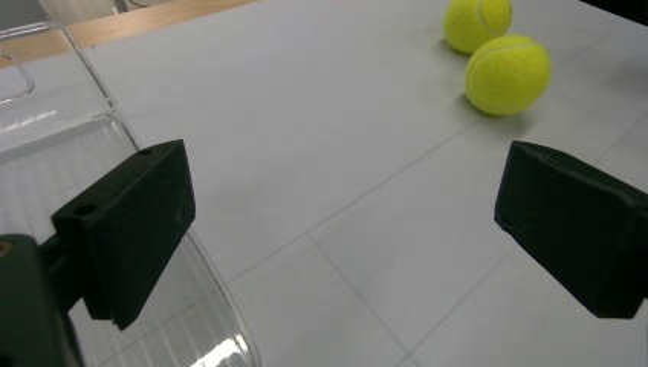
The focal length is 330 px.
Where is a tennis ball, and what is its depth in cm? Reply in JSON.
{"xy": [509, 64], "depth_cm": 26.0}
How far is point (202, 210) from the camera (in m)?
0.220
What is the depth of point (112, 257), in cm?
6.2
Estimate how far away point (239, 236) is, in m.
0.210
